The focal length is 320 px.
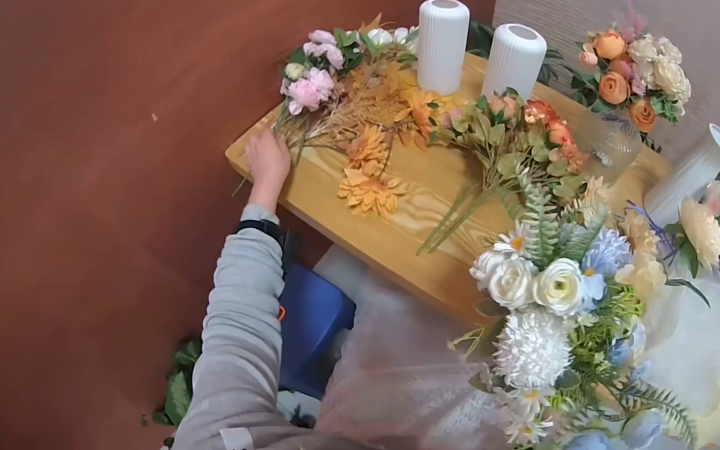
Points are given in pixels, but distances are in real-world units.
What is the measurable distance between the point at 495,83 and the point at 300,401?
3.629 ft

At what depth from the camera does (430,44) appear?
1.771 feet

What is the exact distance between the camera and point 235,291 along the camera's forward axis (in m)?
0.377

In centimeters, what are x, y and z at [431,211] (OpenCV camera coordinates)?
(11.2, -2.2, 49.9)

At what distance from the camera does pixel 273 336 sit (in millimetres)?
374

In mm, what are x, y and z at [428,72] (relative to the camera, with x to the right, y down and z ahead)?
(135, -313, 596)

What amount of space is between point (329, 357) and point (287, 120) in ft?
1.869

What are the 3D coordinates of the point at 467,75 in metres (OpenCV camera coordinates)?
(0.254, -0.363, 0.686)

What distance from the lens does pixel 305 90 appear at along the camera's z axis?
530 millimetres

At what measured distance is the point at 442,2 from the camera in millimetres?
484

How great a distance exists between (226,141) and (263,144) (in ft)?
0.528

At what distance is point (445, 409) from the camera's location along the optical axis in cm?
46.9

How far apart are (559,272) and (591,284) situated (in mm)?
26

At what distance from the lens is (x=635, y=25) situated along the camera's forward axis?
0.266 metres

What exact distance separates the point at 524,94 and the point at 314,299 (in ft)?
2.026

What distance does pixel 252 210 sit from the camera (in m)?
0.442

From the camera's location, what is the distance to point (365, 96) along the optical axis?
588 millimetres

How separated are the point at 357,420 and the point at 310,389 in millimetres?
304
